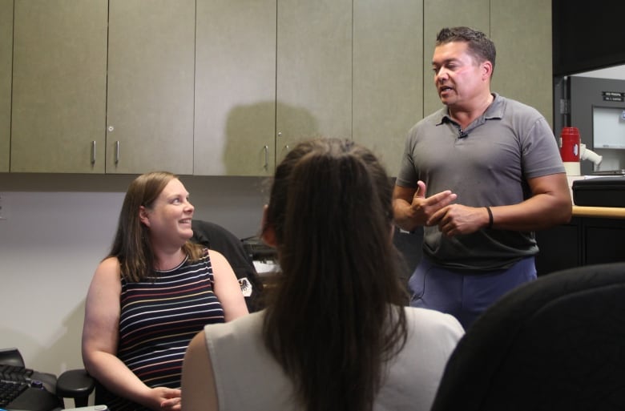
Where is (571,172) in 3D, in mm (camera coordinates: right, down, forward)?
(1390, -176, 2957)

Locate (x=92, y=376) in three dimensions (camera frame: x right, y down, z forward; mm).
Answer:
(-666, 520, 1671)

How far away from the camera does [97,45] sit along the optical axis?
2375 mm

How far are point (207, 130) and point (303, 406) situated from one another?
77.2 inches

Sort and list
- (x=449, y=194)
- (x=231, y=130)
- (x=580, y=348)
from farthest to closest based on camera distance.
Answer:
(x=231, y=130)
(x=449, y=194)
(x=580, y=348)

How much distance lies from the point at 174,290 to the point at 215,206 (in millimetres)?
1189

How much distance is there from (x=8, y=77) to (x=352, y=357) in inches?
85.1

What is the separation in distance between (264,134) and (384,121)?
625 mm

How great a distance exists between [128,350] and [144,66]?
4.29ft

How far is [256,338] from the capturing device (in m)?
0.73

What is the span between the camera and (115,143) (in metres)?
2.40

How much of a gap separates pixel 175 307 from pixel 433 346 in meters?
1.13

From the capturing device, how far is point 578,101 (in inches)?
134

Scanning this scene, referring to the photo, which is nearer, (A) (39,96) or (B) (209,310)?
(B) (209,310)

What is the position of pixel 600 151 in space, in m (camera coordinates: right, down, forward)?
(2.00, -0.38, 3.83)

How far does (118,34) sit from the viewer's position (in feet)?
7.87

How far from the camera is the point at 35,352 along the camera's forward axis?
2.68 metres

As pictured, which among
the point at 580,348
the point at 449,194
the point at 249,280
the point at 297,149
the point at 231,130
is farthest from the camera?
the point at 231,130

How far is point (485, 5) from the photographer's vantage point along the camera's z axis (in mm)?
2898

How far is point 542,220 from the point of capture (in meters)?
1.67

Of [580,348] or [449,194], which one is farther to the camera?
[449,194]

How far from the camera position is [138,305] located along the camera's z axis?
1683 mm
